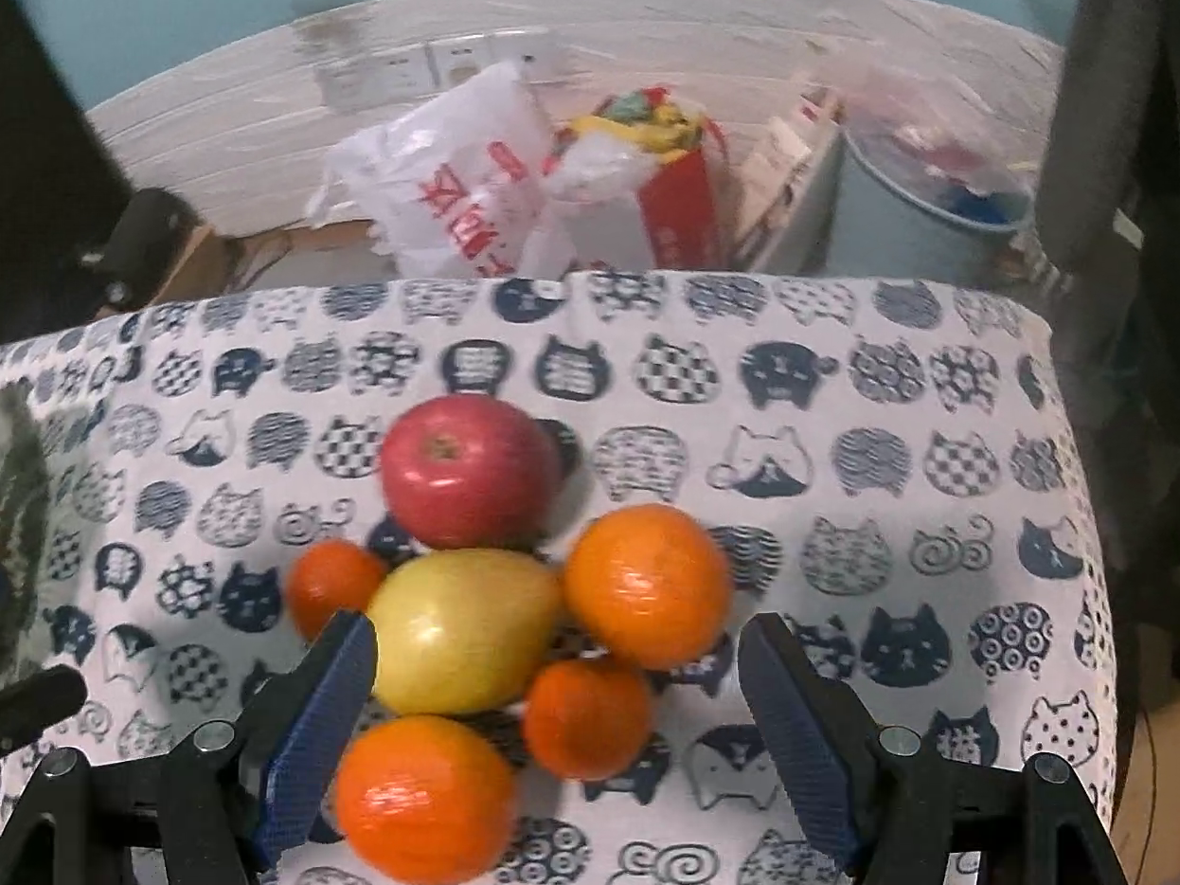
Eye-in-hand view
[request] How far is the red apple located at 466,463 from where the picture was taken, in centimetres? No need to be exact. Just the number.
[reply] 22
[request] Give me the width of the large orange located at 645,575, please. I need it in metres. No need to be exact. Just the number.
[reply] 0.06
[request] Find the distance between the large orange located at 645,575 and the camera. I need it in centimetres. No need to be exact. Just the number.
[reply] 19
